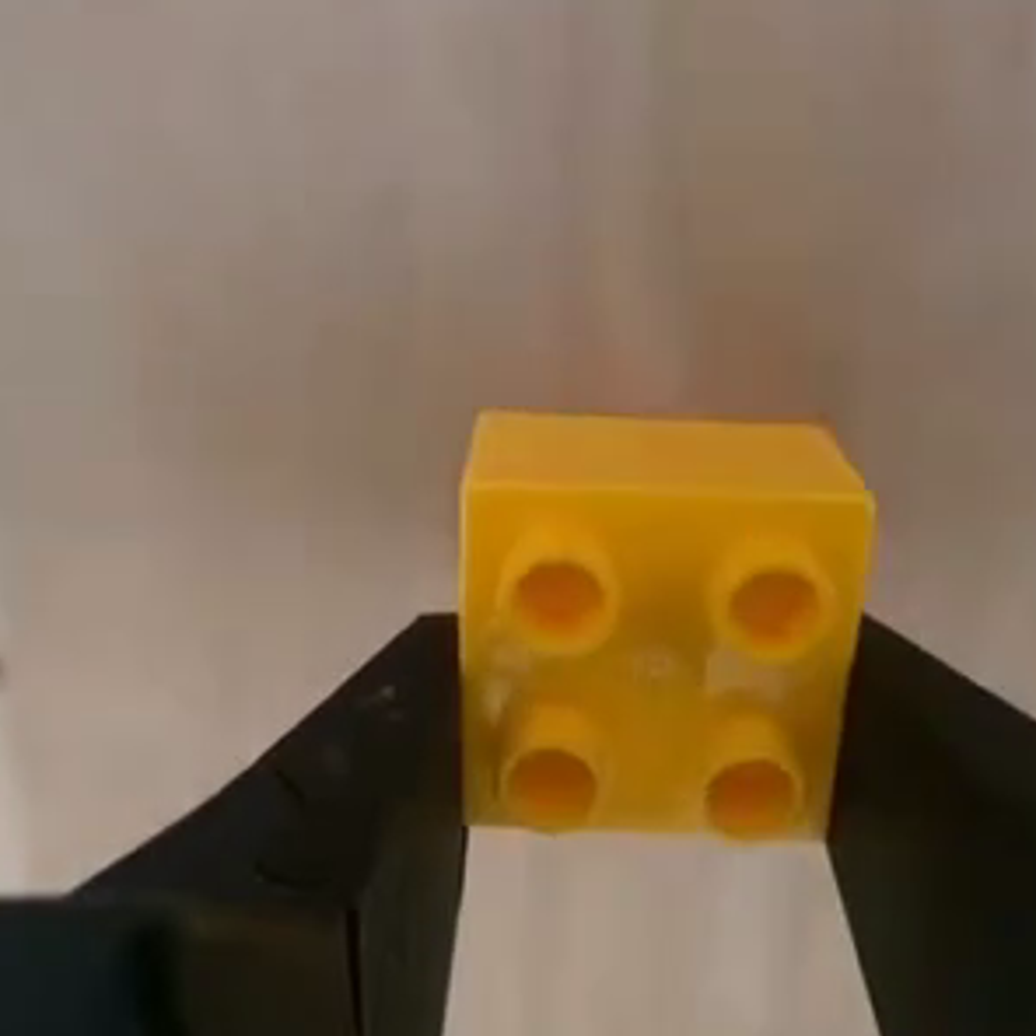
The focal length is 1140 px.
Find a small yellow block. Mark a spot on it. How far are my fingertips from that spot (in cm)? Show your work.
Where the fingertips would meet: at (642, 685), depth ≈ 11.0 cm
Small yellow block: at (663, 533), depth ≈ 8.8 cm
Ahead = object depth - fingertip depth = 8.8 - 11.0 = -2.2 cm
Right of the fingertips ≈ 0.0 cm
Down from the fingertips ≈ -1.5 cm
Total distance = sqrt(ahead^2 + right^2 + down^2) = sqrt((-2.2)^2 + 0.0^2 + (-1.5)^2) = 2.7 cm
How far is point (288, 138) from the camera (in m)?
0.109
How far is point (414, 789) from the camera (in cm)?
7.3
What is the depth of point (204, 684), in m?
0.129
